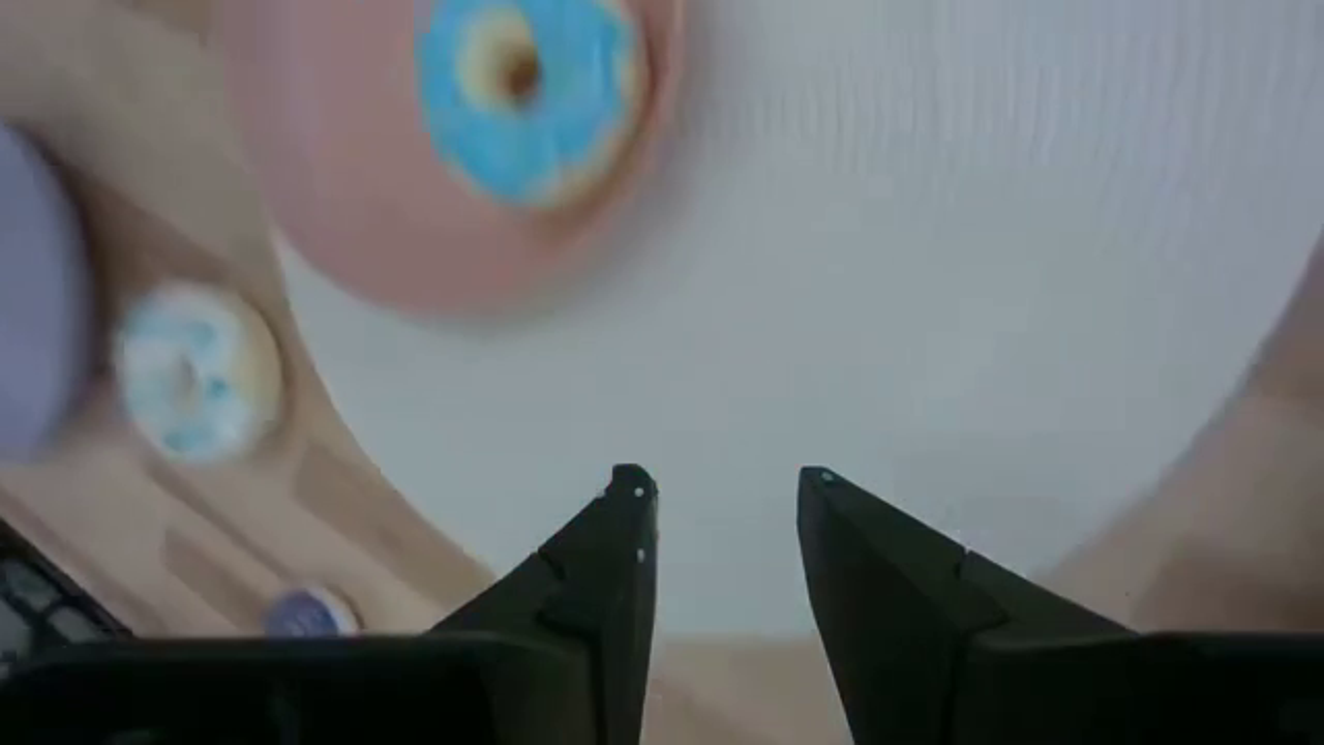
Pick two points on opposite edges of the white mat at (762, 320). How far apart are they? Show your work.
Physical size ≈ 34.8 cm
Endpoints: (301, 320), (1275, 320)
Size in the image = 1275 − 301 = 974 px
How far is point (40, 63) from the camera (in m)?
0.35
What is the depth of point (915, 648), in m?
0.07
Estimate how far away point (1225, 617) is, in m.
0.19
